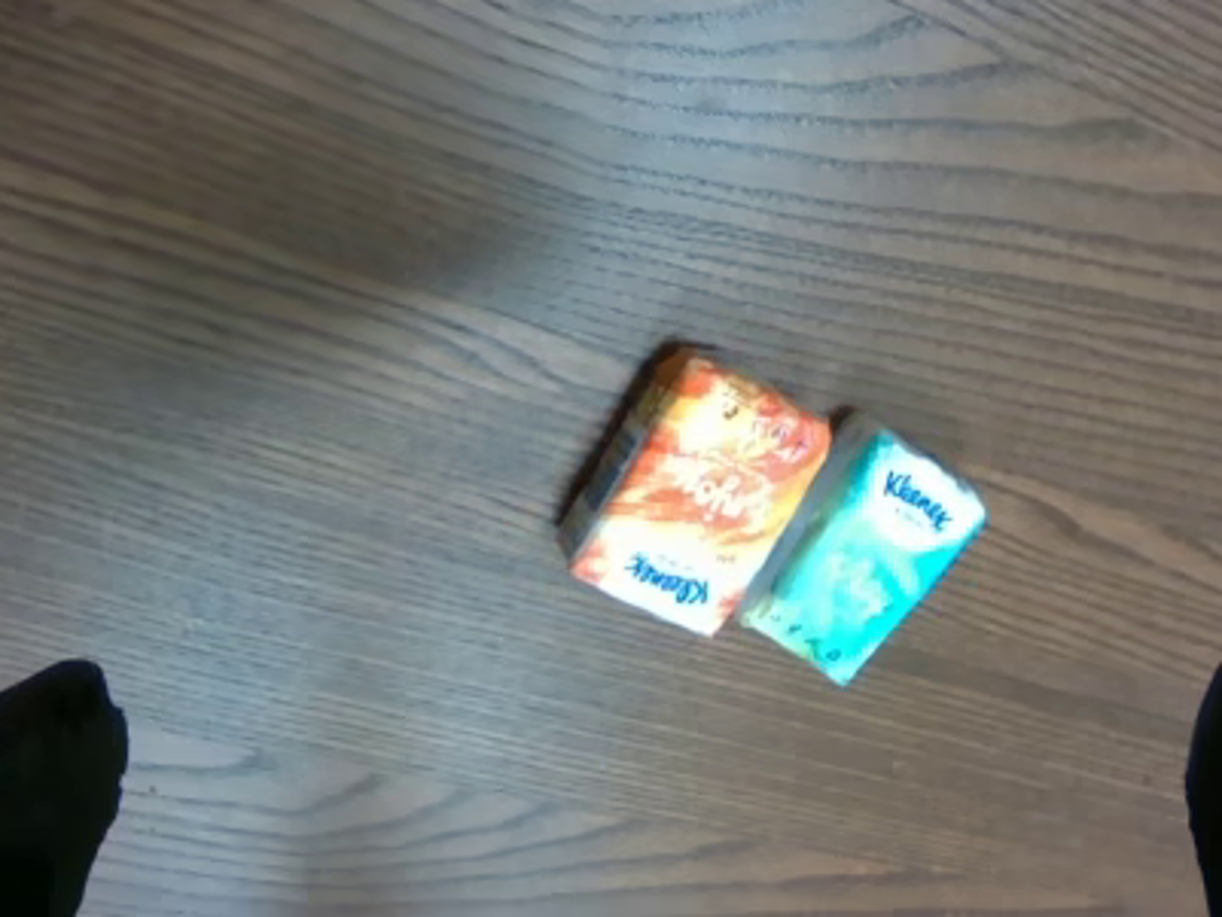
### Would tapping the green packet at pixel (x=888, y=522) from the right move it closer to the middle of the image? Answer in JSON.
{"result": "yes"}

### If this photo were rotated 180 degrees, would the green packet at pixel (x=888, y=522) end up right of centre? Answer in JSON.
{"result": "no"}

